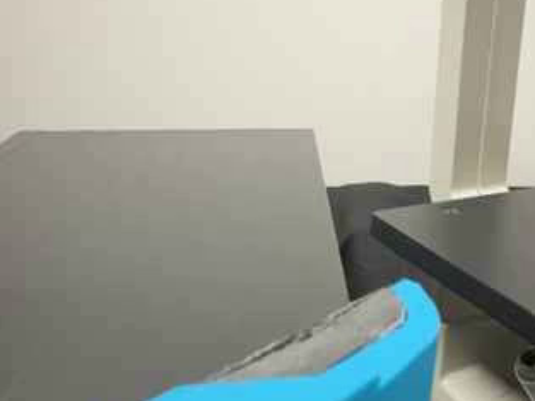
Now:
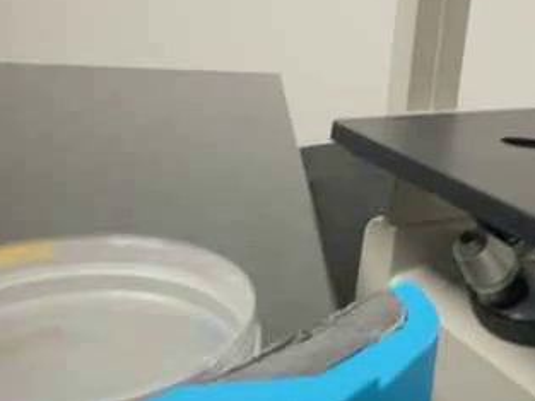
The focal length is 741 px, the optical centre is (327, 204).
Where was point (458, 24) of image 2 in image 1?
[508, 94]
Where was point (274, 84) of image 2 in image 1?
[307, 141]
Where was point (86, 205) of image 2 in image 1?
[106, 335]
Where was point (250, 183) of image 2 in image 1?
[285, 292]
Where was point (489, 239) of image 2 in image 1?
out of view
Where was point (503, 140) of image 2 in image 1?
out of view
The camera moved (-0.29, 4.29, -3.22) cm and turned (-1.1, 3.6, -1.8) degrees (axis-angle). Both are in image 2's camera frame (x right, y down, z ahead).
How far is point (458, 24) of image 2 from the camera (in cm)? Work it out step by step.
Same point in image 1: (508, 94)
Lens distortion: small
Without the rotation = (508, 94) rotated by (1.1, -3.6, 1.8) degrees = (463, 86)
Parallax in y = 86 - 24 = 62 px
Pixels from centre = 86 - 204 = -118 px
Depth = (focal length * move down - pixels from centre * move ahead) / parallax = (741 * 4.29 - (-118) * (-3.22)) / 62 = (3178.89 - 379.96) / 62 = 2798.93 / 62 = 45.1 cm
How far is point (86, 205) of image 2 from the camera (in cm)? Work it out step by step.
Same point in image 1: (106, 335)
Lens distortion: small
Without the rotation = (106, 335) rotated by (1.1, -3.6, 1.8) degrees = (51, 315)
Parallax in y = 315 - 205 = 110 px
Pixels from centre = 315 - 204 = 111 px
Depth = (focal length * move down - pixels from centre * move ahead) / parallax = (741 * 4.29 - 111 * (-3.22)) / 110 = (3178.89 - (-357.42)) / 110 = 3536.31 / 110 = 32.1 cm
